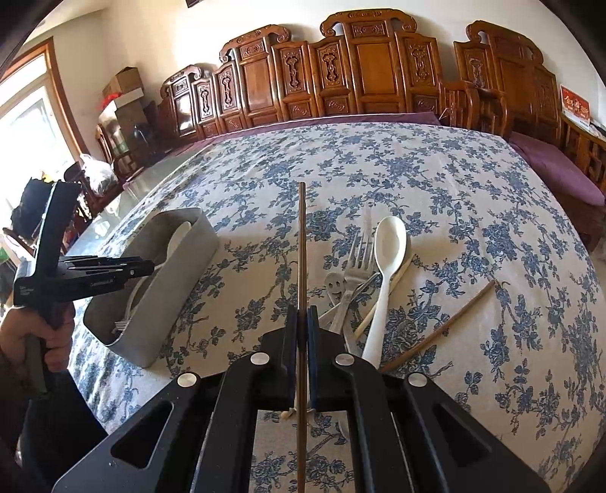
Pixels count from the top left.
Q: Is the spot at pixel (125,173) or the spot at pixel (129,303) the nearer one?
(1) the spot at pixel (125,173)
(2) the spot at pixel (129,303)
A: 2
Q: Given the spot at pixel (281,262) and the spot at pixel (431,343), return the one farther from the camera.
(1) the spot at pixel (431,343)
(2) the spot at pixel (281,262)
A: 2
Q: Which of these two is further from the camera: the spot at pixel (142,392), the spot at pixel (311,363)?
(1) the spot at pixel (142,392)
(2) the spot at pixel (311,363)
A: 1
